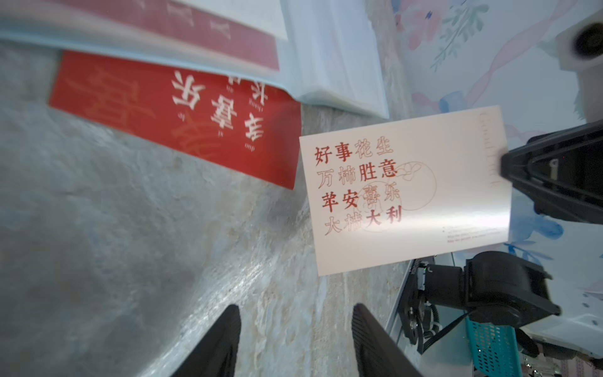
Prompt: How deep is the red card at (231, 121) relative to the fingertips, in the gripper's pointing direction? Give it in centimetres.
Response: 8.6 centimetres.

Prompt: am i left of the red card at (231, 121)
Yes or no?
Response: No.

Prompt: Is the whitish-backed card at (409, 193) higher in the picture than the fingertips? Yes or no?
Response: Yes.

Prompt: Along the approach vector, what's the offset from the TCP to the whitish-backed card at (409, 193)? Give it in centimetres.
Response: 7.2 centimetres.

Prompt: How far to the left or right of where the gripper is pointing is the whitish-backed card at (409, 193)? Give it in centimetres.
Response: Right by 8.1 centimetres.

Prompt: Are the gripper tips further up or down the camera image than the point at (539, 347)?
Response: Up.

